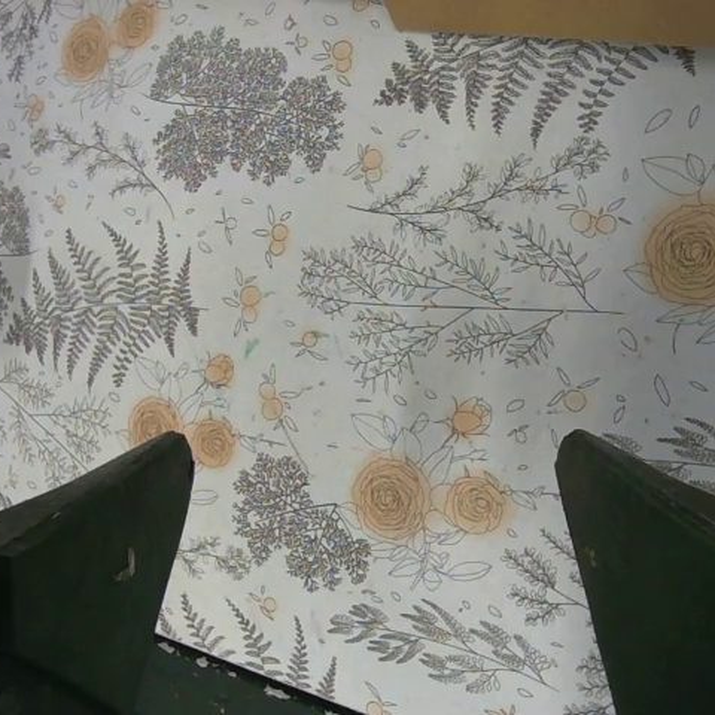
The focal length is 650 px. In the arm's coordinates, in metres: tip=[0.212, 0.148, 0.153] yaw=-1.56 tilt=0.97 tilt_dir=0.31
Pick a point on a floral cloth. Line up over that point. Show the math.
Floral cloth: at (355, 249)
Where the gripper would land: (514, 413)
Offset right in the image ≈ -0.077 m
Offset up in the image ≈ 0.080 m
Image right, in the arm's axes = (cos(yaw), sin(yaw)) = (cos(-1.56), sin(-1.56)) = (0.011, -1.000)
Image up, in the arm's axes = (-sin(yaw), cos(yaw)) = (1.000, 0.011)
Move = offset right × image right + offset up × image up = -0.077 × (0.011, -1.000) + 0.080 × (1.000, 0.011) = (0.079, 0.078) m
Goal = tip + move = (0.212, 0.148) + (0.079, 0.078) = (0.291, 0.226) m
Length of the move = √(0.079² + 0.078²) = 0.111 m
Lined up before the move (within 0.02 m)? 0.111 ≥ 0.02, so no
